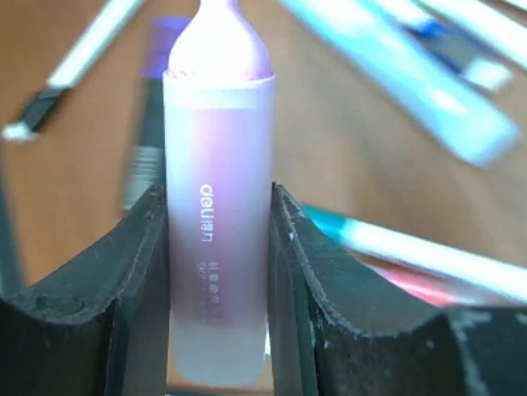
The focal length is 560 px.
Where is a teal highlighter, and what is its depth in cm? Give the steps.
Position in the image: (391, 66)
Endpoints: (377, 84), (414, 41)
Apparent span = sqrt((414 - 377)**2 + (84 - 41)**2) = 57 px
Real span ~ 2.4 cm
Depth = focal length * real span / apparent span = 560 * 2.4 / 57 = 23.6 cm
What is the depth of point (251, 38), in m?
0.115
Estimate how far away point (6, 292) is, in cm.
31.6
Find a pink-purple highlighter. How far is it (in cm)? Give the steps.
Position in the image: (217, 154)
Endpoints: (165, 166), (271, 166)
Apparent span = 271 - 165 = 106 px
Real span ~ 2.4 cm
Depth = focal length * real span / apparent span = 560 * 2.4 / 106 = 12.7 cm
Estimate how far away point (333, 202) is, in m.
0.251
